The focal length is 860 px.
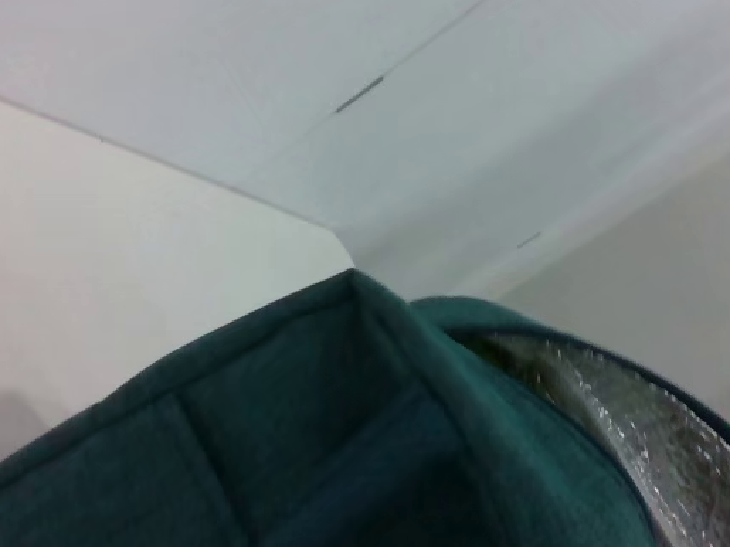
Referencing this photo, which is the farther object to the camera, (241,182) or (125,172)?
(241,182)

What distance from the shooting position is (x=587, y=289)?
1530 millimetres

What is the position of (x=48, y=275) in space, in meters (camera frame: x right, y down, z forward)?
(-0.144, 0.001, 0.401)

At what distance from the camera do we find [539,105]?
0.819m

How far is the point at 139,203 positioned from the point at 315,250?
26.8 cm

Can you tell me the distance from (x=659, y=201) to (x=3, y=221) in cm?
128.5

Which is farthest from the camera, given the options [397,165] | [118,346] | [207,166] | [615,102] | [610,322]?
[610,322]

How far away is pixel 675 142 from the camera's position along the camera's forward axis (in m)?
1.195

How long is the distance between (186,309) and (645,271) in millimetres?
1170

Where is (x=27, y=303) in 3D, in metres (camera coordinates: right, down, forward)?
(-0.144, 0.013, 0.377)

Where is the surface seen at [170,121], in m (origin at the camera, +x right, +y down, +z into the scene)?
(-0.120, -0.094, 0.544)

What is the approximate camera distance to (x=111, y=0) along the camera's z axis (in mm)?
426

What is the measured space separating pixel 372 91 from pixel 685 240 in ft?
3.332

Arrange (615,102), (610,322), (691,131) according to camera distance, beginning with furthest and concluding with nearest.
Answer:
1. (610,322)
2. (691,131)
3. (615,102)

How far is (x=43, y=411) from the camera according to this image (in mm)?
346

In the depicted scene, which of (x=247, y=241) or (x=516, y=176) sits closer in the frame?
(x=247, y=241)

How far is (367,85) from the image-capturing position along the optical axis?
0.623 metres

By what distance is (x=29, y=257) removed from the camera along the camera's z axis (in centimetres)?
39.7

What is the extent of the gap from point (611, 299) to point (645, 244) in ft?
0.369

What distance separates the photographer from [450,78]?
2.211 ft

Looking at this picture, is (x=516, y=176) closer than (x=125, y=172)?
No

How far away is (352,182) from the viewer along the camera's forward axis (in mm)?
766

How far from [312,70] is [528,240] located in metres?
0.768
